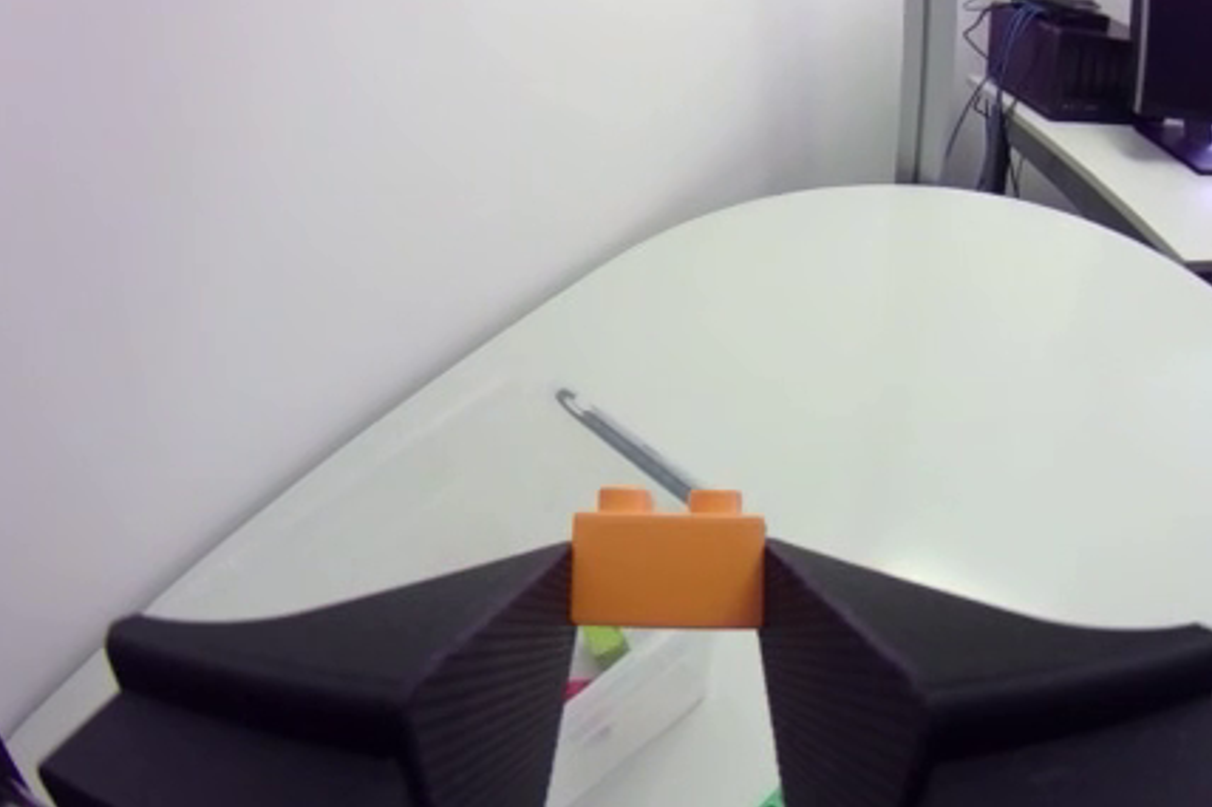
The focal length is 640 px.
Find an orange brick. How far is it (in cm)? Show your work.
Location: (669, 553)
Opposite edges: (668, 513), (668, 627)
Span in pixels = 627 - 513 = 114 px
Real span: about 1.8 cm
Distance from the camera = focal length * real span / span in pixels = 640 * 1.8 / 114 = 10.1 cm
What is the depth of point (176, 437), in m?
0.456
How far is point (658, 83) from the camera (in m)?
0.729
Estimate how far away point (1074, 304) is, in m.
0.621
